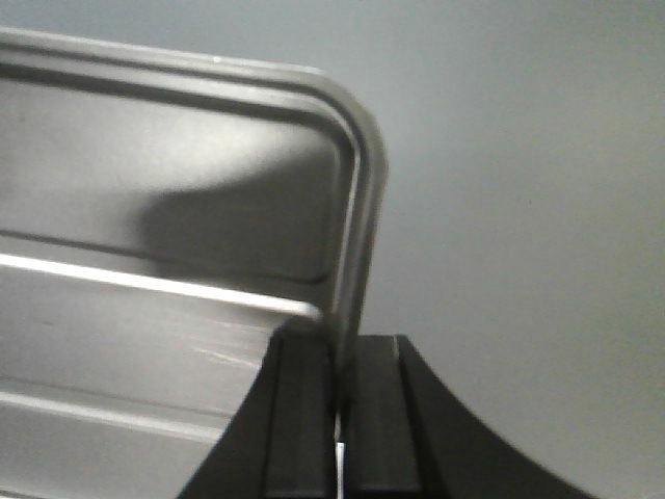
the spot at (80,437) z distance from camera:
16.3 centimetres
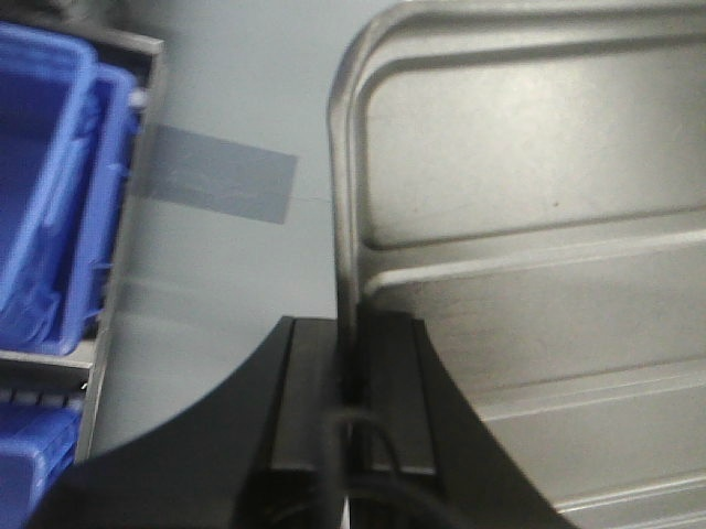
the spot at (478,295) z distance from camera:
13.9 centimetres
